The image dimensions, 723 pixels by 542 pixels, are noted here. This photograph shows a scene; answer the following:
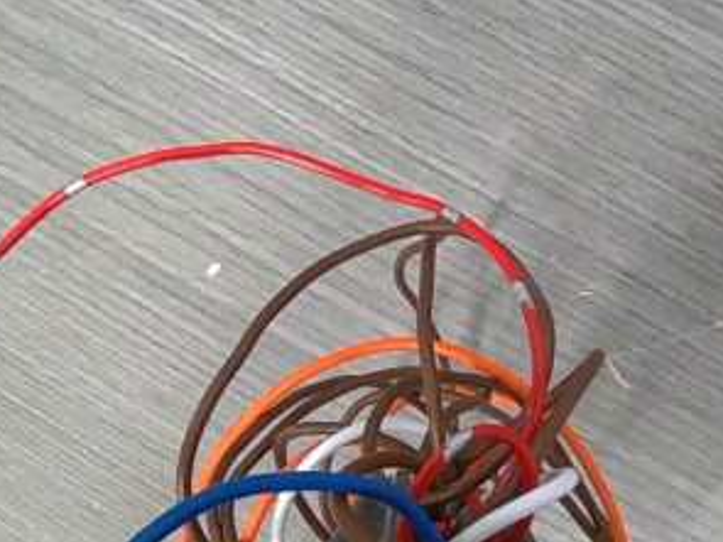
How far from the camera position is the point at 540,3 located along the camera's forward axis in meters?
0.219

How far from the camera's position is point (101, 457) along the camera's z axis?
0.274m

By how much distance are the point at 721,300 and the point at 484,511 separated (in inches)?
4.27

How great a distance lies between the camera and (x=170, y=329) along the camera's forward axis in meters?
0.261

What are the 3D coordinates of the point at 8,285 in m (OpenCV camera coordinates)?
(-0.087, 0.005, 0.275)

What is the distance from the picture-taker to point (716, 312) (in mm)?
216

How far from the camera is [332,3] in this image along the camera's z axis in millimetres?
234

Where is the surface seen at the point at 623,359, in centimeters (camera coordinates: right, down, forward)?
(5.7, 1.9, 22.4)

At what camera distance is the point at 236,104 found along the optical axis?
24.6cm

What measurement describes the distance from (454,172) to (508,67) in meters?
0.025

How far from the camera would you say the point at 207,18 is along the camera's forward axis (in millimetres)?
245

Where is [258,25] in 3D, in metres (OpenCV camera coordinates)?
(-0.022, -0.052, 0.241)

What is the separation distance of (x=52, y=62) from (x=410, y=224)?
0.094 metres

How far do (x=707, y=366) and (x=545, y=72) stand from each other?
70 millimetres

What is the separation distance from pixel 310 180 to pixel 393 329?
0.038 meters

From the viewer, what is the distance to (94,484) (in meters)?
0.277

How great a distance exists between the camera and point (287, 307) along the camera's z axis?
0.249 metres
